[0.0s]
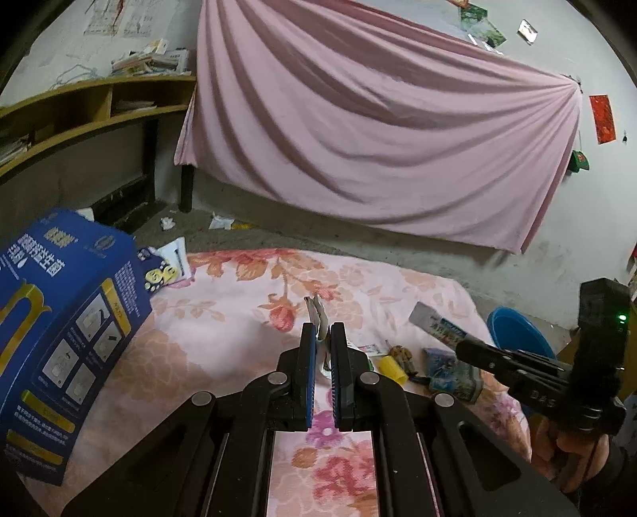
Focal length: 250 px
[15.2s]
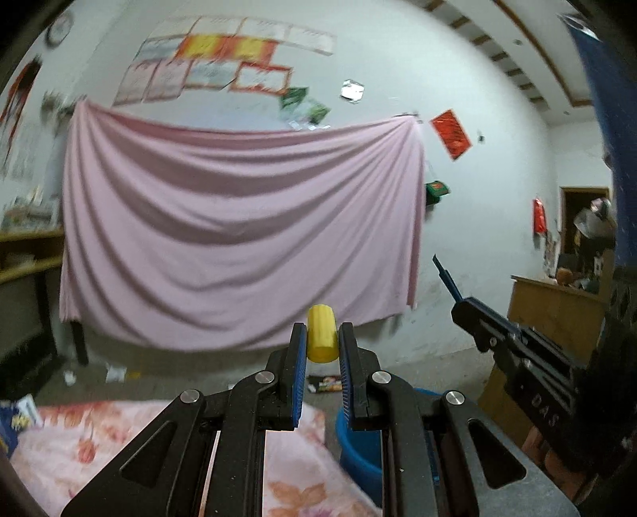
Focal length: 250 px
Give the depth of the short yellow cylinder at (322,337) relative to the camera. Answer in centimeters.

11.3 cm

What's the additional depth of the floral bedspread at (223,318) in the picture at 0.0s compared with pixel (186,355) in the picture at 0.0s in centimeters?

4.1 cm

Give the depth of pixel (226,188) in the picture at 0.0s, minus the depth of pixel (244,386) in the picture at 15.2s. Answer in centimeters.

103.7 cm

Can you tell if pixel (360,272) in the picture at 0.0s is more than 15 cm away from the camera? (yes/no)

yes

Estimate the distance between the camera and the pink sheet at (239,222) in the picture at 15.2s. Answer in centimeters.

96.6 cm

